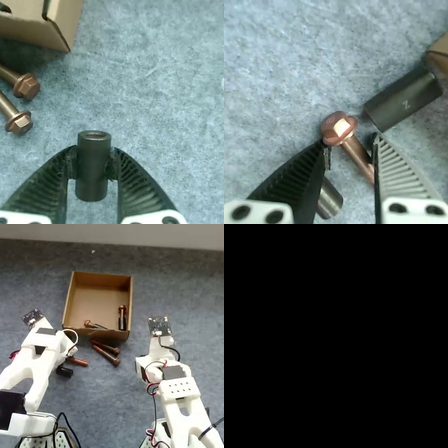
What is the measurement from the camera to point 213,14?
0.526 ft

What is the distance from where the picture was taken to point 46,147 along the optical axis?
15.6 centimetres

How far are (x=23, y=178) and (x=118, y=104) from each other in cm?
9.0

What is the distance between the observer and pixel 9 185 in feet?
0.51

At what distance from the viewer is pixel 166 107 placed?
0.16 meters

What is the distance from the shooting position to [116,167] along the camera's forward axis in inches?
4.27

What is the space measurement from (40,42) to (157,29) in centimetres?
8.6

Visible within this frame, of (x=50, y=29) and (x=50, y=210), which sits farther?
(x=50, y=29)

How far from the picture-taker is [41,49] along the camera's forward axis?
0.522 ft

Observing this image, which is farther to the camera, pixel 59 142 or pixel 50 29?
pixel 59 142

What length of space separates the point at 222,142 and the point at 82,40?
0.13m

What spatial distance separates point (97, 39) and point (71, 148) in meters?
0.09

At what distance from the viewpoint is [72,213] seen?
153 mm

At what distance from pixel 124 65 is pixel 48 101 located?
0.06 metres

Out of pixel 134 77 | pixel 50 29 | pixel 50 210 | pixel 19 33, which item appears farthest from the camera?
pixel 134 77

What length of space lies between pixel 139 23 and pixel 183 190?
5.04 inches

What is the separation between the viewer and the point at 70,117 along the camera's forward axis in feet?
0.51

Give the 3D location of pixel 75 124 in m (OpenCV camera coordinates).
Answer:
(-0.027, 0.009, 0.156)

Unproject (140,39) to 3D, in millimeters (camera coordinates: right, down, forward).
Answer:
(21, -55, 159)

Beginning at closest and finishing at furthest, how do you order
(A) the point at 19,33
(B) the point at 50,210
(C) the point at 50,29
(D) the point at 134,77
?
(B) the point at 50,210 < (C) the point at 50,29 < (A) the point at 19,33 < (D) the point at 134,77

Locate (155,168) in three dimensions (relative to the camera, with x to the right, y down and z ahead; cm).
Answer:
(3.2, 4.1, 15.5)

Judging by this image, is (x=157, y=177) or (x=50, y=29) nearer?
(x=50, y=29)

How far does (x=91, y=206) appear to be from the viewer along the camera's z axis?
154 millimetres
